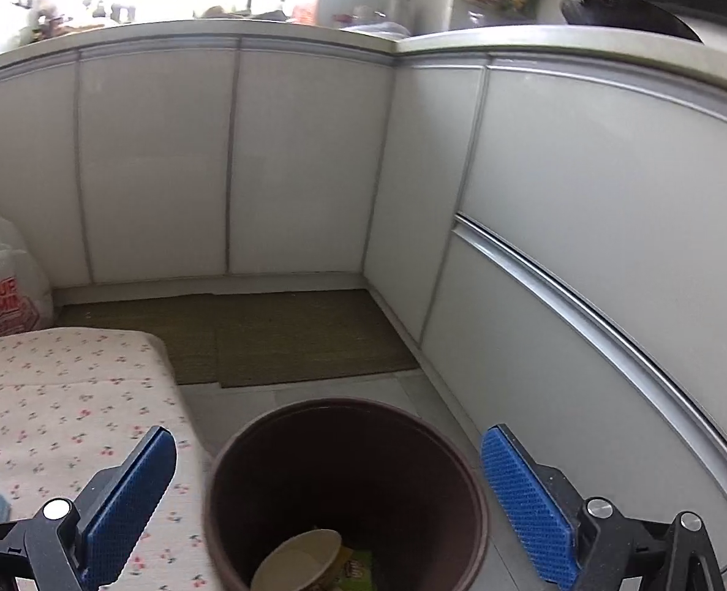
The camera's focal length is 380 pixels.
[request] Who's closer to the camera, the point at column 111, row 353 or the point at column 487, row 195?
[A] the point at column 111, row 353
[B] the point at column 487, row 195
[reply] [A]
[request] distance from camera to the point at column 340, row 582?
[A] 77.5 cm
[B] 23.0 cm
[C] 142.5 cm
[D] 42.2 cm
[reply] [D]
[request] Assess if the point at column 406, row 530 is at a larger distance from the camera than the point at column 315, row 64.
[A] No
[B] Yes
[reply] [A]
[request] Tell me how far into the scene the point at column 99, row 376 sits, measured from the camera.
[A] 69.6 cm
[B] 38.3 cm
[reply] [B]
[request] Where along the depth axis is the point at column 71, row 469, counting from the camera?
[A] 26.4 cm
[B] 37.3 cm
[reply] [A]
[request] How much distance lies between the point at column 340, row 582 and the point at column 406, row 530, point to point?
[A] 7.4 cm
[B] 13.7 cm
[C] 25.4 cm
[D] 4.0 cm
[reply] [B]
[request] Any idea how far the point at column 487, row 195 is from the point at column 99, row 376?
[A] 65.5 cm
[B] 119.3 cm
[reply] [A]
